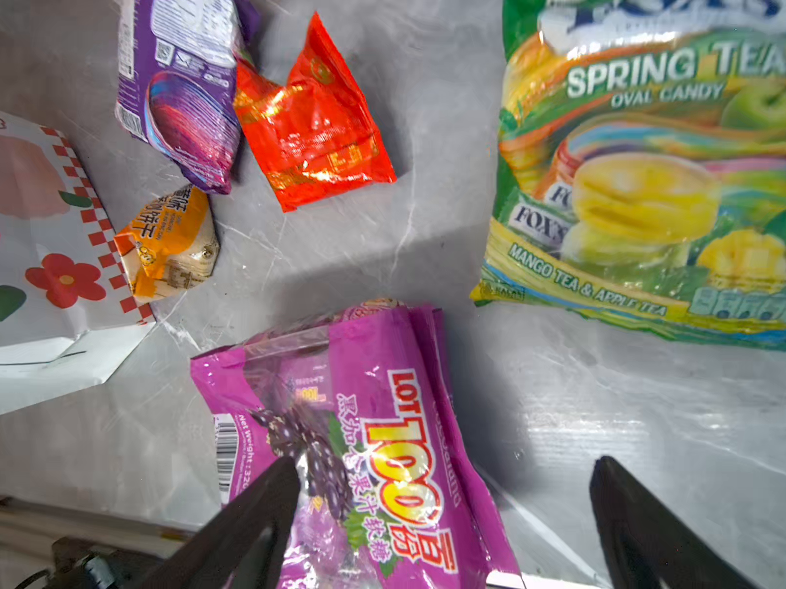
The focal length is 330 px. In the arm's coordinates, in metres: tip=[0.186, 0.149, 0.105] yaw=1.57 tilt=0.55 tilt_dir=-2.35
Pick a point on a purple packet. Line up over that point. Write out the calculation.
Purple packet: pixel (184, 40)
Where the gripper would land: (510, 366)
Offset right in the image ≈ -0.203 m
Offset up in the image ≈ 0.185 m
Image right, in the arm's axes = (cos(yaw), sin(yaw)) = (cos(1.57), sin(1.57)) = (0.001, 1.000)
Image up, in the arm's axes = (-sin(yaw), cos(yaw)) = (-1.000, 0.001)
Move = offset right · image right + offset up · image up = -0.203 · (0.001, 1.000) + 0.185 · (-1.000, 0.001) = (-0.185, -0.203) m
Goal = tip + move = (0.186, 0.149) + (-0.185, -0.203) = (0.001, -0.054) m
Distance to move = √((-0.185)² + (-0.203)²) = 0.275 m
Lined up already (within 0.02 m)? 0.275 ≥ 0.02, so no
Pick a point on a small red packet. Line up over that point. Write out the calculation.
Small red packet: pixel (315, 140)
Where the gripper would land: (510, 366)
Offset right in the image ≈ -0.106 m
Offset up in the image ≈ 0.118 m
Image right, in the arm's axes = (cos(yaw), sin(yaw)) = (cos(1.57), sin(1.57)) = (0.001, 1.000)
Image up, in the arm's axes = (-sin(yaw), cos(yaw)) = (-1.000, 0.001)
Move = offset right · image right + offset up · image up = -0.106 · (0.001, 1.000) + 0.118 · (-1.000, 0.001) = (-0.118, -0.106) m
Goal = tip + move = (0.186, 0.149) + (-0.118, -0.106) = (0.068, 0.043) m
Distance to move = √((-0.118)² + (-0.106)²) = 0.159 m
Lined up already (within 0.02 m)? 0.159 ≥ 0.02, so no
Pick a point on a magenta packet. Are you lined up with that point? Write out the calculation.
Magenta packet: pixel (331, 393)
Where the gripper would land: (510, 366)
Offset right in the image ≈ -0.067 m
Offset up in the image ≈ -0.001 m
Image right, in the arm's axes = (cos(yaw), sin(yaw)) = (cos(1.57), sin(1.57)) = (0.001, 1.000)
Image up, in the arm's axes = (-sin(yaw), cos(yaw)) = (-1.000, 0.001)
Move = offset right · image right + offset up · image up = -0.067 · (0.001, 1.000) + (-0.001) · (-1.000, 0.001) = (0.001, -0.067) m
Goal = tip + move = (0.186, 0.149) + (0.001, -0.067) = (0.187, 0.082) m
Distance to move = √(0.001² + (-0.067)²) = 0.067 m
Lined up (within 0.02 m)? 0.067 ≥ 0.02, so no
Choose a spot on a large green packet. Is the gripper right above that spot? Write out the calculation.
Large green packet: pixel (672, 105)
Where the gripper would land: (510, 366)
Offset right in the image ≈ 0.064 m
Offset up in the image ≈ 0.110 m
Image right, in the arm's axes = (cos(yaw), sin(yaw)) = (cos(1.57), sin(1.57)) = (0.001, 1.000)
Image up, in the arm's axes = (-sin(yaw), cos(yaw)) = (-1.000, 0.001)
Move = offset right · image right + offset up · image up = 0.064 · (0.001, 1.000) + 0.110 · (-1.000, 0.001) = (-0.110, 0.064) m
Goal = tip + move = (0.186, 0.149) + (-0.110, 0.064) = (0.076, 0.213) m
Distance to move = √((-0.110)² + 0.064²) = 0.127 m
Lined up (within 0.02 m)? 0.127 ≥ 0.02, so no
